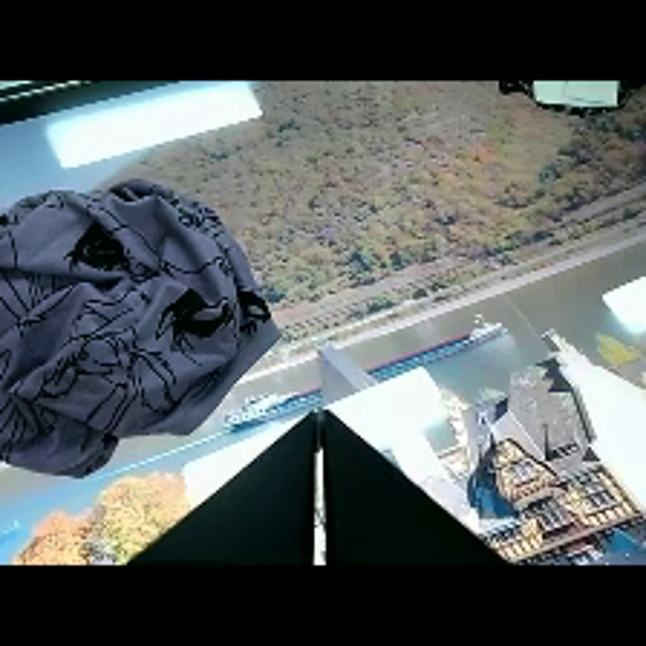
> Can you tell how far the surface at (x=627, y=174) is from the camera?
1: 586 millimetres 2: 403 millimetres 3: 852 millimetres
3
> Kindly provide the distance between the surface at (x=18, y=382) and the surface at (x=148, y=393).
1: 106 millimetres 2: 68 millimetres 3: 44 millimetres
1
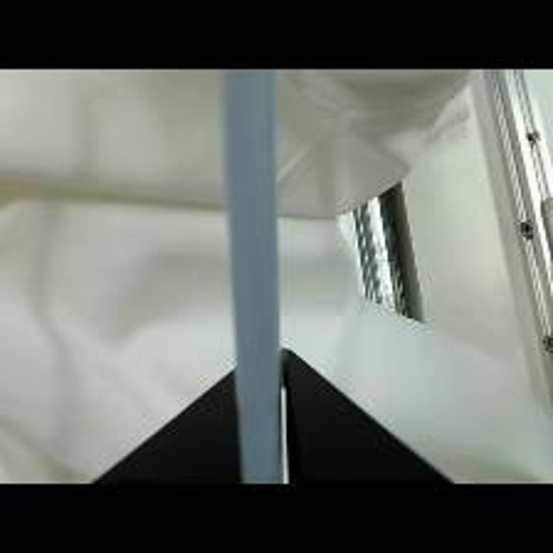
> Can you tell how far the surface at (x=104, y=314) is from the camera?
1: 580 millimetres 2: 2720 millimetres 3: 268 millimetres 4: 1257 millimetres
3
> Kindly provide the distance between the surface at (x=191, y=206) and the surface at (x=430, y=332).
1: 148 millimetres 2: 217 millimetres
1
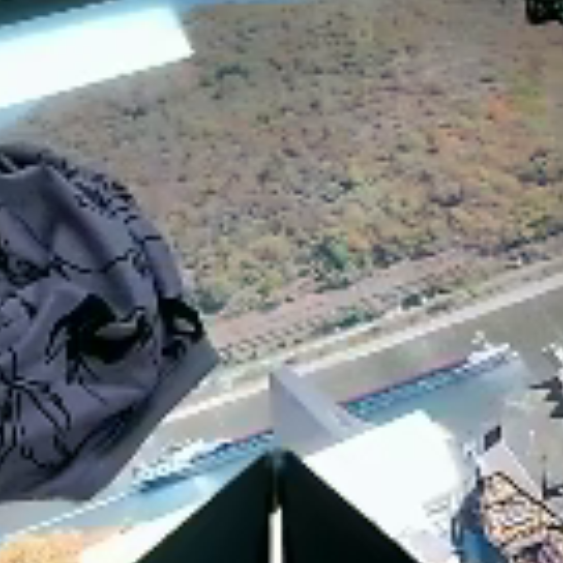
> Can you tell how far the surface at (x=411, y=171) is from the camera?
1: 1334 millimetres 2: 326 millimetres 3: 521 millimetres 4: 834 millimetres
4
> Kindly provide the distance between the surface at (x=221, y=358) and the surface at (x=411, y=171).
1: 450 millimetres 2: 823 millimetres 3: 246 millimetres
3
